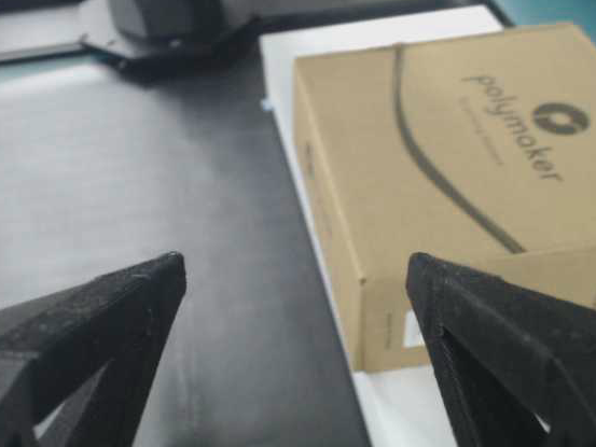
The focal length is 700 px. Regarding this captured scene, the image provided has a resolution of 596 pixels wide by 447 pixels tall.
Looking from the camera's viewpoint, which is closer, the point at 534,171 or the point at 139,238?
the point at 534,171

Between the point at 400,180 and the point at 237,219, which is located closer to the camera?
the point at 400,180

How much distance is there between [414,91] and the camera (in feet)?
1.57

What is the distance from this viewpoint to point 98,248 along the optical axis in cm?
56.5

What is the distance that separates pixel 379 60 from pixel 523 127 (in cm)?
12.5

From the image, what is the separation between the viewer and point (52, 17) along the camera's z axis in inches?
35.60

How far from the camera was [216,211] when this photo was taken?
0.59 meters

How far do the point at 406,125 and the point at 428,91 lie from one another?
1.68 inches

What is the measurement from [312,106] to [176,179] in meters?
0.20

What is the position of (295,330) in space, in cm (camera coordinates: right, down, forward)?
(-0.1, 7.4, 48.5)

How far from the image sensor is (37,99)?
0.76 m

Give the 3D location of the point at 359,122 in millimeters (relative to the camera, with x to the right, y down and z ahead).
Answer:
(40, -66, 456)

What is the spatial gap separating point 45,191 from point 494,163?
40.6cm

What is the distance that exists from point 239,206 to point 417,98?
18.7 centimetres

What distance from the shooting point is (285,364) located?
0.46 metres

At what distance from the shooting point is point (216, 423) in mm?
434

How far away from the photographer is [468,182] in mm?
400

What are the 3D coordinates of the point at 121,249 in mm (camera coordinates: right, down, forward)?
(-142, 21, 561)

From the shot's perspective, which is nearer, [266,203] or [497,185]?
[497,185]

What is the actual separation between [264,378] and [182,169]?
247 mm

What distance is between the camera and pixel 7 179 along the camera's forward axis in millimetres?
652
